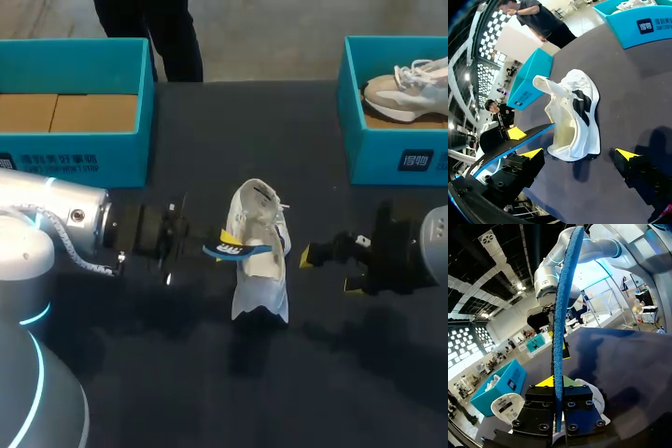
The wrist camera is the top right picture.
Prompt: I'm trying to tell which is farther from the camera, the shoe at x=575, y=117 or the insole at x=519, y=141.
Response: The shoe.

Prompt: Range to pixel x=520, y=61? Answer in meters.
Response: Roughly 5.453m.

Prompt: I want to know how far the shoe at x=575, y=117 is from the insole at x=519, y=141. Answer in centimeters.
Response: Roughly 12.1cm.

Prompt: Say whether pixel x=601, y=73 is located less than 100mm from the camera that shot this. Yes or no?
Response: No.

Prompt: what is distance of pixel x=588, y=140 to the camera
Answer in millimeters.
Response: Roughly 212mm.

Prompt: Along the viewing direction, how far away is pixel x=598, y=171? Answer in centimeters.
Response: Roughly 20.6cm.

